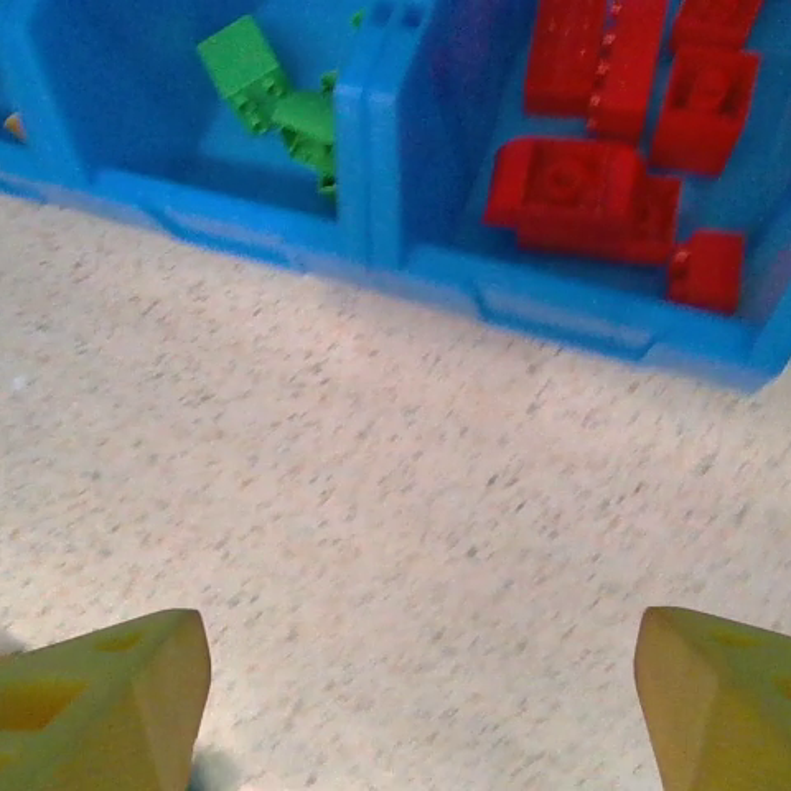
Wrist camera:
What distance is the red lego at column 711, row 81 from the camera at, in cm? 25.6 centimeters
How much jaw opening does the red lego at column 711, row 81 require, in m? 0.032 meters
